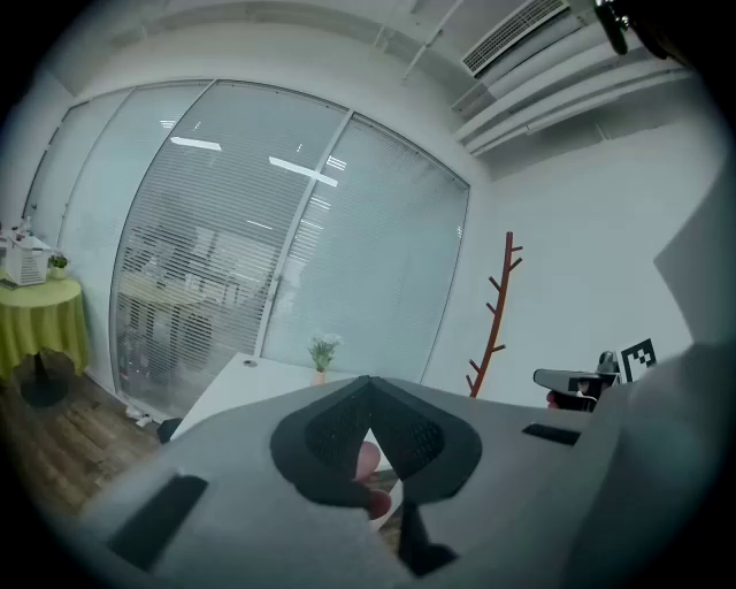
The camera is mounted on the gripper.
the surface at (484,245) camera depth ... 1197 millimeters
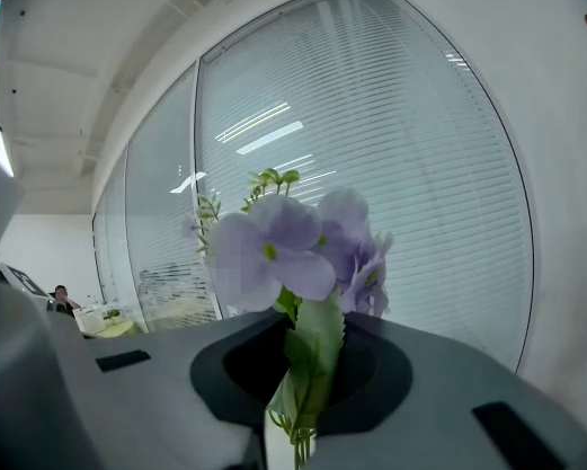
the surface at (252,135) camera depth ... 555 millimeters
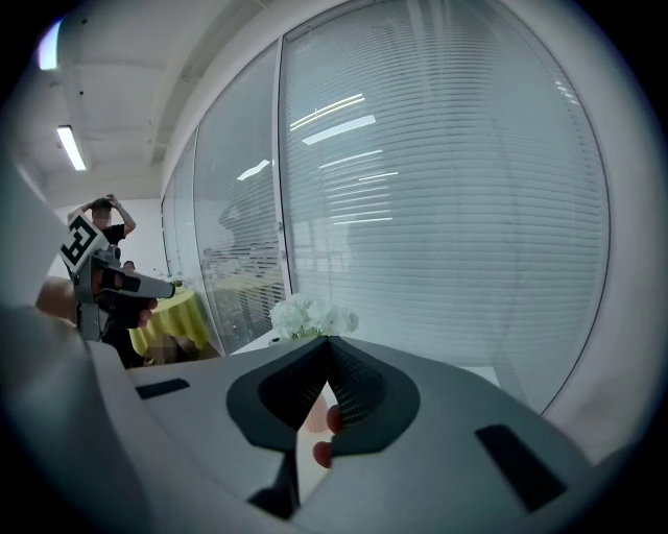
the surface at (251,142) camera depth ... 593 millimeters
